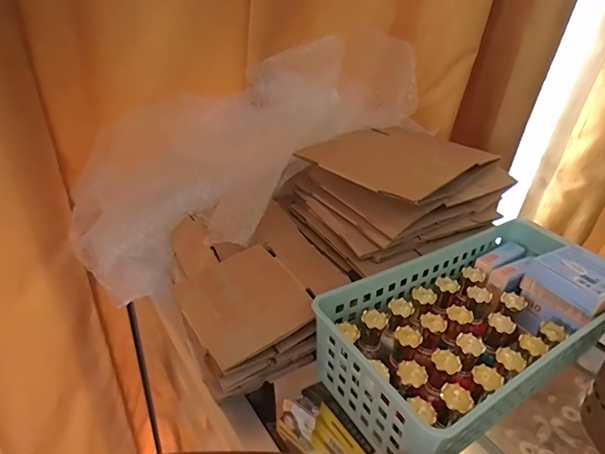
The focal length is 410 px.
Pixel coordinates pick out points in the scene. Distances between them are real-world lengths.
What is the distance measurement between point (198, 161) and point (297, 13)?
25.2 cm

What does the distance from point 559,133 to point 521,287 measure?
65.6 cm

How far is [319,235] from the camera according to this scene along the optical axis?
1.481 feet

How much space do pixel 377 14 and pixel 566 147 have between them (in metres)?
0.58

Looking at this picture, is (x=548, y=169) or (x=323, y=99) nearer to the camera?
(x=323, y=99)

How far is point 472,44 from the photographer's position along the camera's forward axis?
0.57 m

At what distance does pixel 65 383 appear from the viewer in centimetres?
56.0

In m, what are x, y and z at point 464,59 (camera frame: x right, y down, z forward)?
(0.232, -0.240, 0.582)

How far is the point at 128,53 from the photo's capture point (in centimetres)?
44.2

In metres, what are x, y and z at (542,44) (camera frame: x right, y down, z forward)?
(0.330, -0.252, 0.561)

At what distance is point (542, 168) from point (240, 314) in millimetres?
874

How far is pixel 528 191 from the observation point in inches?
38.08

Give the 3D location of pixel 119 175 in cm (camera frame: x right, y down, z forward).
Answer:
(-23.4, -6.6, 52.1)

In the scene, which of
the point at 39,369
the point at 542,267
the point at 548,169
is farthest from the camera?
the point at 548,169

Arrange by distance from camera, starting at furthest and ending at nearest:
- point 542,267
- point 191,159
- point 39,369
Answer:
1. point 39,369
2. point 191,159
3. point 542,267

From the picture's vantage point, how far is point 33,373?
1.755 feet

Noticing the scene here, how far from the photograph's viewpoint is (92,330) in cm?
55.9

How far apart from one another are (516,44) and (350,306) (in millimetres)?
472

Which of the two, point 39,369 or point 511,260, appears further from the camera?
point 39,369

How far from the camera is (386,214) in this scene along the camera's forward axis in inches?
16.50

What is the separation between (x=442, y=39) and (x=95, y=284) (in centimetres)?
60.2

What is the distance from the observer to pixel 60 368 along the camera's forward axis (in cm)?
55.1
